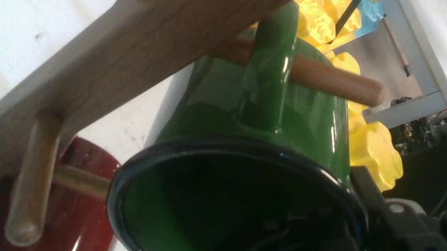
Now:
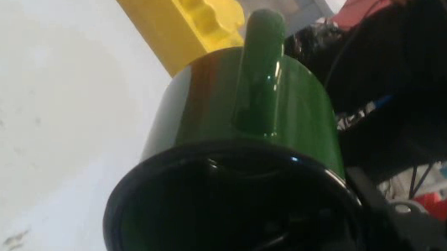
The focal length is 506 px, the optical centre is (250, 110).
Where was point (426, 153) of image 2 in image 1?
out of view
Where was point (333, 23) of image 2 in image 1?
out of view
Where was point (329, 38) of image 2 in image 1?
[440, 126]
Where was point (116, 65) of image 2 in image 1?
hidden
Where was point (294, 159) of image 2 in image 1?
moved
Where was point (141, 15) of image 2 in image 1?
hidden
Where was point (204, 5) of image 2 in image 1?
hidden
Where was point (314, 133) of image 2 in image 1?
moved
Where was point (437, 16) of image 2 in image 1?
out of view
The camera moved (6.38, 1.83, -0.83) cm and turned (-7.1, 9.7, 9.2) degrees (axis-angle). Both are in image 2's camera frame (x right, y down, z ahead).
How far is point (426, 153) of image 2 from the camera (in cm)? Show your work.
Same point in image 1: out of view, so can't triangulate
Depth by eye ≈ 111.2 cm
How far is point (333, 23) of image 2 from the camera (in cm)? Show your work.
Same point in image 1: out of view, so can't triangulate
Depth by eye ≈ 217.5 cm
